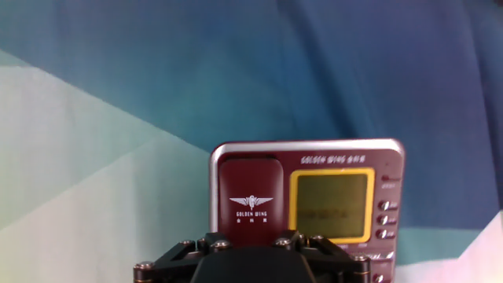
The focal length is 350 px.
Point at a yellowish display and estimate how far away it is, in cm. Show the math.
Position in the image: (332, 192)
Endpoints: (290, 204), (371, 206)
Size in pixels = √((371 − 290)² + (206 − 204)²) = 81 px
Real size ≈ 7.1 cm
Distance = focal length × real size / size in pixels = 350 × 7.1 / 81 = 30.7 cm
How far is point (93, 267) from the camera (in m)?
0.34
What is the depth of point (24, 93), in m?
0.34
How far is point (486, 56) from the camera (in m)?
0.39
